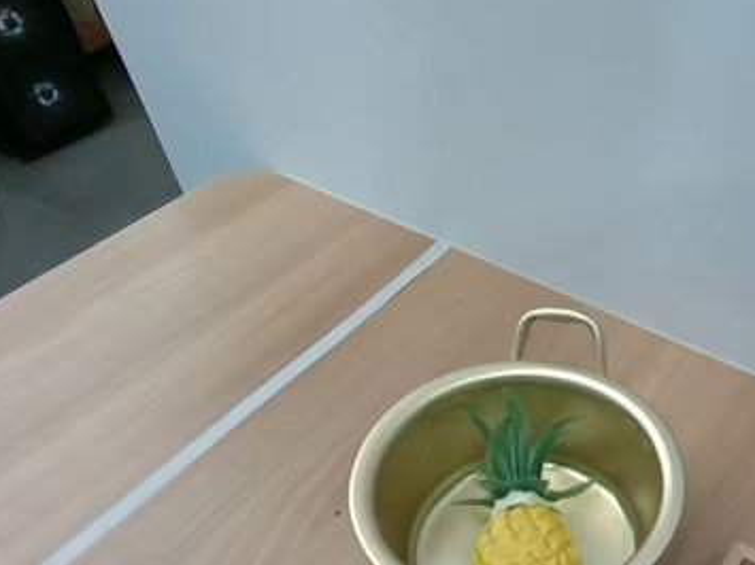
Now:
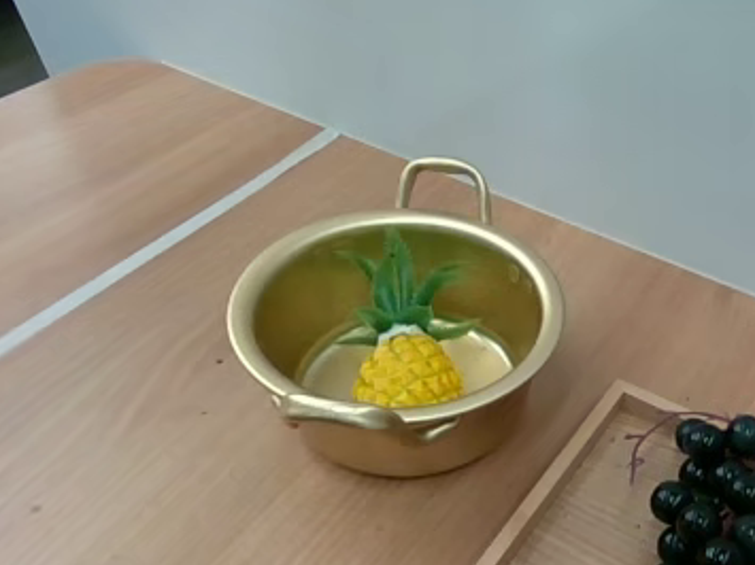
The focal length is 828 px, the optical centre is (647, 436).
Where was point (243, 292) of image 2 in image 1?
[364, 464]
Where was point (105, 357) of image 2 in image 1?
[230, 509]
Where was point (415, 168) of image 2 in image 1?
[530, 319]
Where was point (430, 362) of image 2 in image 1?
[549, 540]
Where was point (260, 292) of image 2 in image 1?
[379, 460]
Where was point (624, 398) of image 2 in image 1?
[744, 563]
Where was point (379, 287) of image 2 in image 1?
[496, 451]
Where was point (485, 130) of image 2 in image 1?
[597, 252]
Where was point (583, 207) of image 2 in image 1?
[695, 329]
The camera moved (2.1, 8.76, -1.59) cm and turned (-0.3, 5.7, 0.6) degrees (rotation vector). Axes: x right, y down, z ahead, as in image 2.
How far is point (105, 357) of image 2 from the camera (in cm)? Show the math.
Match in image 1: (230, 509)
Lens distortion: too large to triangulate
Depth: about 46.6 cm
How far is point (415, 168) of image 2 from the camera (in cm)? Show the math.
Match in image 1: (530, 319)
Lens distortion: small
Corrected for the turn = (530, 319) rotated by (0.3, -5.7, -0.6) degrees = (443, 314)
Shift in y = 314 - 168 = 146 px
Pixels from centre = 314 - 436 = -122 px
Depth = (focal length * move down - pixels from centre * move ahead) / shift = (828 * 8.76 - (-122) * (-1.59)) / 146 = (7253.28 - 193.98) / 146 = 7059.3 / 146 = 48.4 cm
